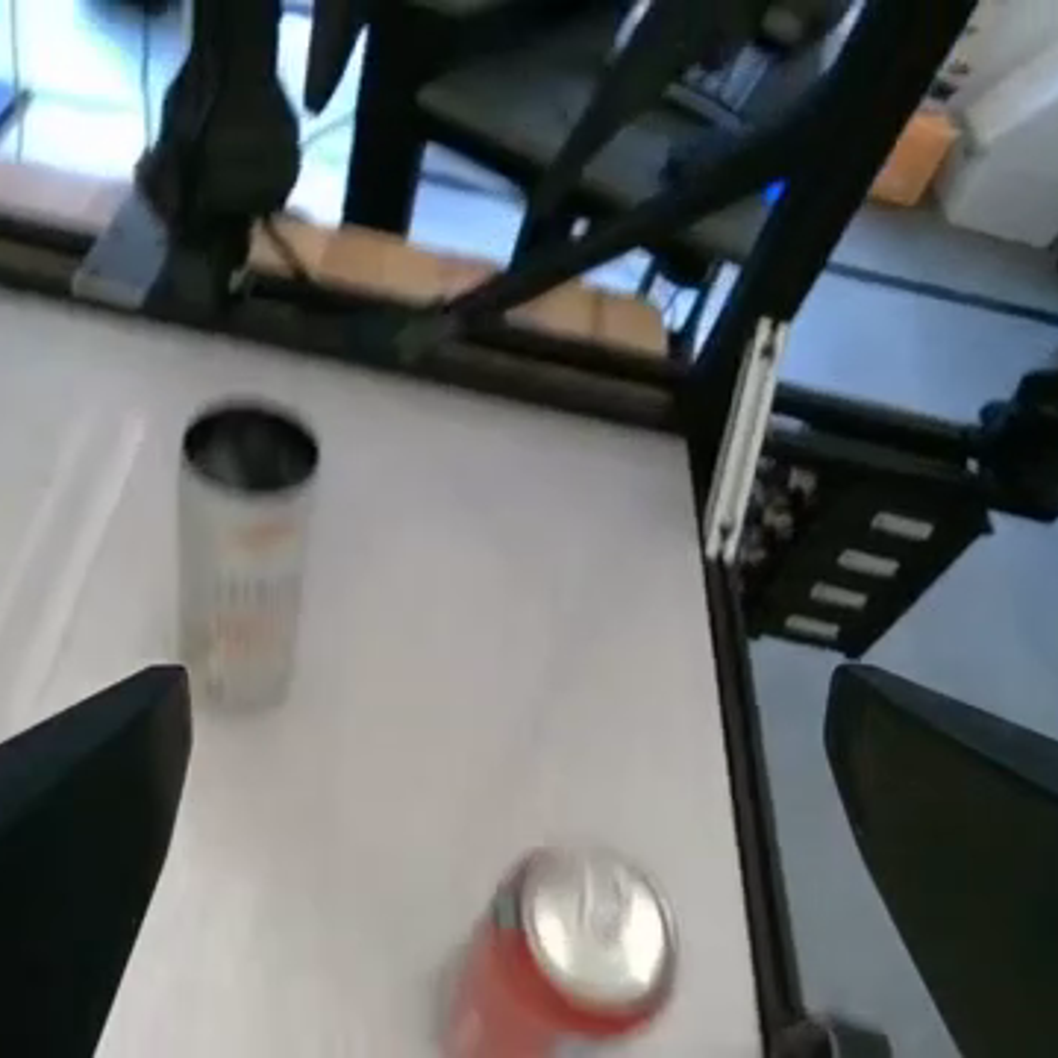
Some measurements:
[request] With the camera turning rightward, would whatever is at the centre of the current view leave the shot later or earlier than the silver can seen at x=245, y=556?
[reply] Later.
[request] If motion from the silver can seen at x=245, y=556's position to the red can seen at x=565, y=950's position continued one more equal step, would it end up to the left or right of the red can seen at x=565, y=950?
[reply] Right.
